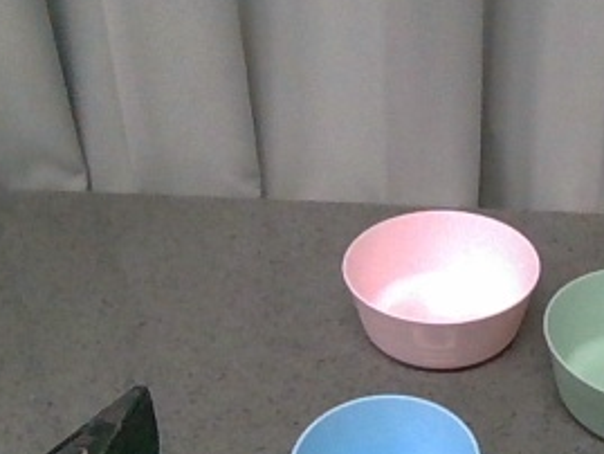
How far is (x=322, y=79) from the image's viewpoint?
0.656 meters

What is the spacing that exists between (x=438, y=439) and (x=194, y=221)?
1.163ft

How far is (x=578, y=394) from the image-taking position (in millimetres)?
459

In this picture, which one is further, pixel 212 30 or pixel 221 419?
pixel 212 30

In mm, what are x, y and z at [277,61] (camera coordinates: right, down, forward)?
(-16, -120, 659)

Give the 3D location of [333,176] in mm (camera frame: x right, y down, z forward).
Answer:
(26, -40, 703)

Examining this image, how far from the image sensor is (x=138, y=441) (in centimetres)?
9.7

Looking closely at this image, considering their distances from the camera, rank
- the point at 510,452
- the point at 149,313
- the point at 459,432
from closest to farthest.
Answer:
the point at 459,432 < the point at 510,452 < the point at 149,313

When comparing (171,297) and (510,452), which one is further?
(171,297)

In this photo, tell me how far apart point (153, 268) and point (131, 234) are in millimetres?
53

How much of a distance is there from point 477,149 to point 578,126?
77 millimetres

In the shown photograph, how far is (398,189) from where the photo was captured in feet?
2.251

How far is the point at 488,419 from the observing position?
492 mm

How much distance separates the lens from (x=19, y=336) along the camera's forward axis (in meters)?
0.600

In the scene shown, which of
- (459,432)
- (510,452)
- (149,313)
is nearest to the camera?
(459,432)

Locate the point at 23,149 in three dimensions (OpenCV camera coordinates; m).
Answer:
(-0.216, -0.062, 0.742)

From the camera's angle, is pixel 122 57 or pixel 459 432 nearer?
pixel 459 432

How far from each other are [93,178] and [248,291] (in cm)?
21.3

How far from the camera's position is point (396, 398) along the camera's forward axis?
0.395 metres

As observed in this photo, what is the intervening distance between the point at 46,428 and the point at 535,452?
271 millimetres

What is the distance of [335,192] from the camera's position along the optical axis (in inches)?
28.01

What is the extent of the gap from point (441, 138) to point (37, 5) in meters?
0.307

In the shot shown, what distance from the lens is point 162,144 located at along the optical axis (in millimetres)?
706
